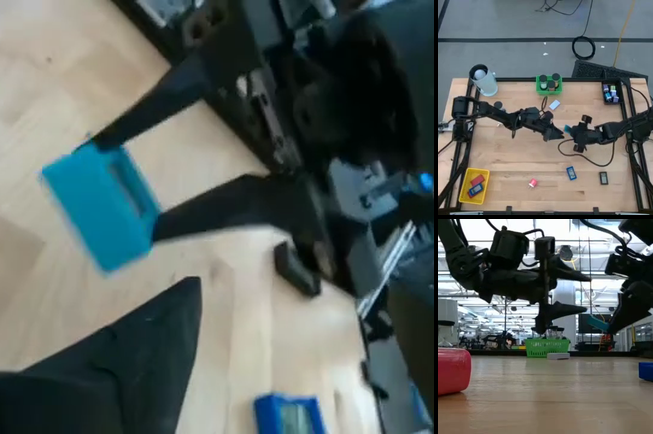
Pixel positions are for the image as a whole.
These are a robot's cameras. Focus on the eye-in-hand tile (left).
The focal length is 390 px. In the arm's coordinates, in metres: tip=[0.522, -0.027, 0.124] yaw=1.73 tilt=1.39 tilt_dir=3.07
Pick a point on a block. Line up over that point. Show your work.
Block: pixel (100, 206)
Where the gripper would land: (48, 423)
Gap right in the picture ≈ -0.044 m (as if seen from straight overhead; perspective puts the point's pixel right of the landing spot)
Gap up in the picture ≈ 0.033 m
Picture right, in the arm's axes = (cos(yaw), sin(yaw)) = (cos(1.73), sin(1.73)) = (-0.159, 0.987)
Picture up, in the arm's axes = (-sin(yaw), cos(yaw)) = (-0.987, -0.159)
Move = gap right × picture right + gap up × picture up = -0.044 × (-0.159, 0.987) + 0.033 × (-0.987, -0.159) = (-0.026, -0.049) m
New position = tip + move = (0.522, -0.027) + (-0.026, -0.049) = (0.496, -0.076) m
Distance to move = √((-0.026)² + (-0.049)²) = 0.055 m
Lined up to begin with (within 0.02 m)? 0.055 ≥ 0.02, so no
